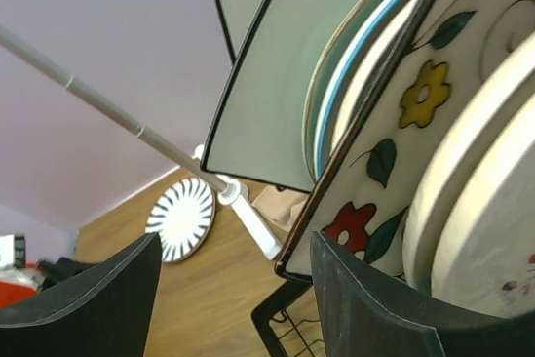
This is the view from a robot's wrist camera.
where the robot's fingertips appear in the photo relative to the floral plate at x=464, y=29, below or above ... below
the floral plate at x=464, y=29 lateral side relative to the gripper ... right
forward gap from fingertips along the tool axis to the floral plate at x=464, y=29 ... 0.084 m
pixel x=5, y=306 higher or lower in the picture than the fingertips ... lower
